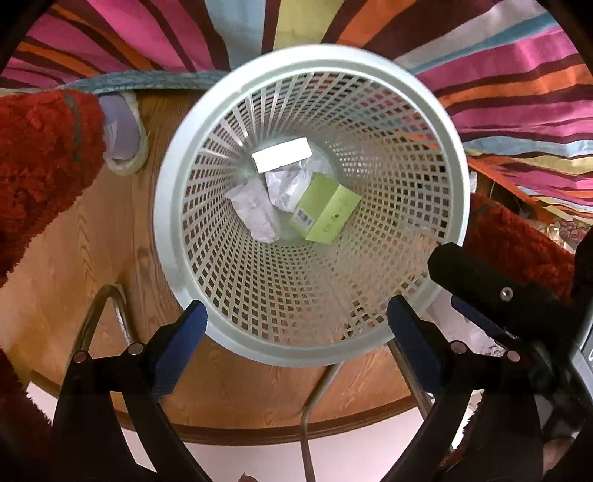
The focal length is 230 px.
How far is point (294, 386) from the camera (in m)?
0.536
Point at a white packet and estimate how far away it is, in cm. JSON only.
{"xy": [250, 200], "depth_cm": 25.9}
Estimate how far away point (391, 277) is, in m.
0.232
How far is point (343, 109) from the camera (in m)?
0.186
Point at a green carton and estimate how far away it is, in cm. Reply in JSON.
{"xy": [326, 204], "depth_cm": 28.1}
